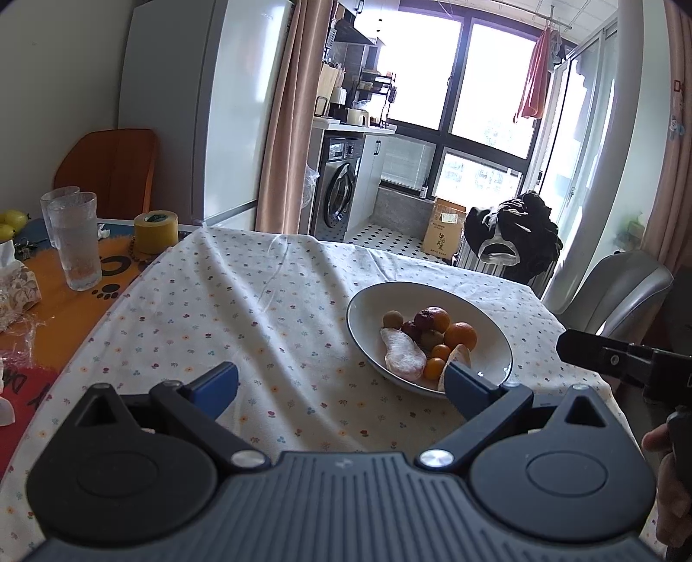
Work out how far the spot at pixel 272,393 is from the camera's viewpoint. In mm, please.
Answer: Approximately 284 mm.
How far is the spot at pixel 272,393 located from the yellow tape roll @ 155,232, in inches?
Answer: 13.5 in or so.
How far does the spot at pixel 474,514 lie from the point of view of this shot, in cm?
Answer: 4.2 cm, roughly.
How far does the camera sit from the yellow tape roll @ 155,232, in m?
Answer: The camera is 0.449 m from the yellow tape roll @ 155,232.
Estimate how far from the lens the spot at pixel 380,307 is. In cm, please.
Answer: Somewhere near 41.0 cm.
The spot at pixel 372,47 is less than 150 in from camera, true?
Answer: yep
